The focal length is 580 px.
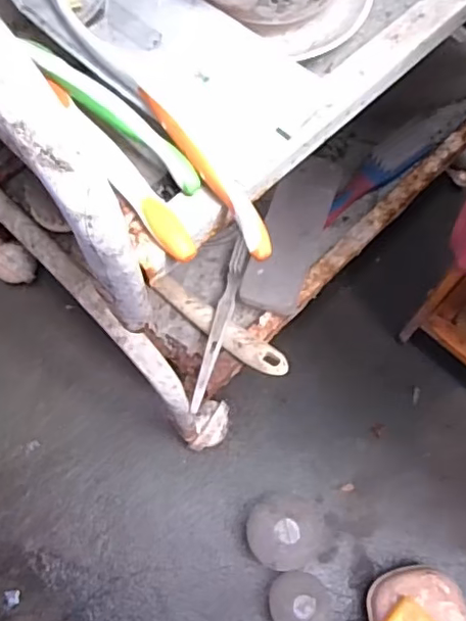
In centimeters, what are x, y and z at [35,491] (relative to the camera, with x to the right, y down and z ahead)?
(-21.6, 19.9, 62.7)

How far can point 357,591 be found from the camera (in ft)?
1.93

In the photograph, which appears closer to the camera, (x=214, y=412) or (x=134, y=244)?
(x=134, y=244)

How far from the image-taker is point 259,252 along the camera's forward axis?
0.23 metres

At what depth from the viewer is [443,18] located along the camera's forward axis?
0.969 ft

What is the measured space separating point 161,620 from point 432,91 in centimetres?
62.1

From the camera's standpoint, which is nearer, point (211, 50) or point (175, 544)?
point (211, 50)

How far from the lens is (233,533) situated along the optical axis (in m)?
0.61

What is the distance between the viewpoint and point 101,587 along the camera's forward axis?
0.59 m

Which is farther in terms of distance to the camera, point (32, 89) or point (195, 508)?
point (195, 508)

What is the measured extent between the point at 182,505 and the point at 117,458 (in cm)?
9.0

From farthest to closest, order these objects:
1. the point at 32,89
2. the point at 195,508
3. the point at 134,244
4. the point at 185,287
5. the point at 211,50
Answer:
the point at 195,508, the point at 185,287, the point at 211,50, the point at 134,244, the point at 32,89

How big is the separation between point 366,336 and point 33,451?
0.40 meters

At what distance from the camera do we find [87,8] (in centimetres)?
28.4

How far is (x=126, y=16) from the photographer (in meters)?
0.28

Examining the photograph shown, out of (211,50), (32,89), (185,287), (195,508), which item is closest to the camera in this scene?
(32,89)

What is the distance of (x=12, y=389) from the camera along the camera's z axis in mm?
666

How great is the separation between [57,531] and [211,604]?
18.0 centimetres

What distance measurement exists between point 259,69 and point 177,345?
0.31 metres

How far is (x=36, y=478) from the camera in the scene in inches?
24.88

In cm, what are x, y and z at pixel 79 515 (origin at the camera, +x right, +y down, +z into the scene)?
(-16.6, 22.2, 61.9)

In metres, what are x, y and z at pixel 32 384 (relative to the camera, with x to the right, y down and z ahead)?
(-0.231, 0.086, 0.667)

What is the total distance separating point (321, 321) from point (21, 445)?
370 mm
